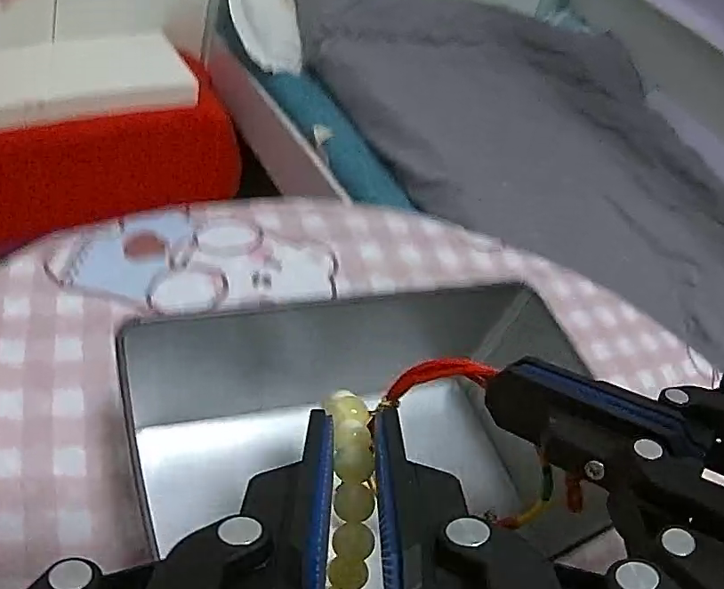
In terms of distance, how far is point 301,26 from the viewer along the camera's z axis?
3.401 ft

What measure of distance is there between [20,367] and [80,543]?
2.94 inches

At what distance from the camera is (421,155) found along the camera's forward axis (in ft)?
2.737

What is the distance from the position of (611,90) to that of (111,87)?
1.233 metres

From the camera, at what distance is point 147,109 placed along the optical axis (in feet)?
3.127

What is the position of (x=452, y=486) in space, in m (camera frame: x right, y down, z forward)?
(0.016, 0.035, 0.094)

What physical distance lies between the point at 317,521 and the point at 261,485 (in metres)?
0.016

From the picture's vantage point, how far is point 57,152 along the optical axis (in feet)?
2.842

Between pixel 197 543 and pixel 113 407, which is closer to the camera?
pixel 197 543

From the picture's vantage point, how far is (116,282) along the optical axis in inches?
8.80

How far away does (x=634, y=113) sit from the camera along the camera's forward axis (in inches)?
49.44

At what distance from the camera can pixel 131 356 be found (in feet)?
0.473

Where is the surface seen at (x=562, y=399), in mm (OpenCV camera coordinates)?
(50, 26, 130)

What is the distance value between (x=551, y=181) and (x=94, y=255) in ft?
2.592

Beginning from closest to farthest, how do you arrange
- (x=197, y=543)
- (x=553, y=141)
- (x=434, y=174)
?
(x=197, y=543) → (x=434, y=174) → (x=553, y=141)

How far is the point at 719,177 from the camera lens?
1211mm

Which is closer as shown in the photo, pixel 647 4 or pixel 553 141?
pixel 553 141

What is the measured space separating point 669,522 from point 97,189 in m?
1.077

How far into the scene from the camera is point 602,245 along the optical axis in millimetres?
781

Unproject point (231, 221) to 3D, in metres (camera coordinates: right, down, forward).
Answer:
(-0.065, -0.036, 0.267)

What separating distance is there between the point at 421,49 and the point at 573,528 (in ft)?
3.543

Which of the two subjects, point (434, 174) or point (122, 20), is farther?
point (122, 20)

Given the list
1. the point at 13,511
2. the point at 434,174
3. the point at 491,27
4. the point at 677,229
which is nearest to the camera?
the point at 13,511
